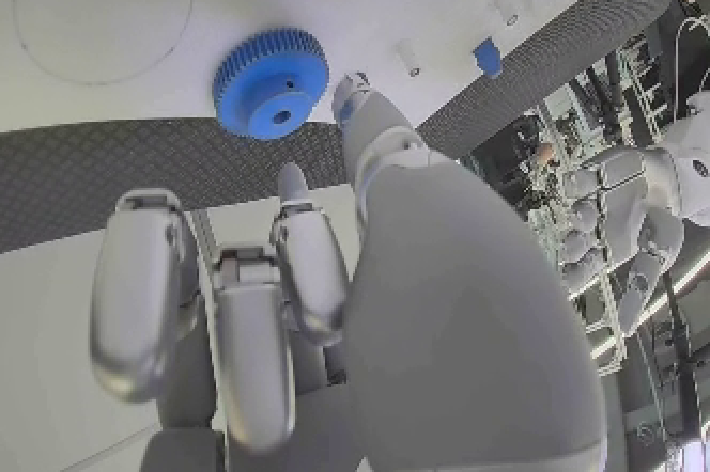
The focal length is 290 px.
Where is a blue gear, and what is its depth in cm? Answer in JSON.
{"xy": [272, 82], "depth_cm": 12.5}
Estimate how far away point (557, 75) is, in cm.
44.8
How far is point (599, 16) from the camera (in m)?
0.277
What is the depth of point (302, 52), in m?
0.125
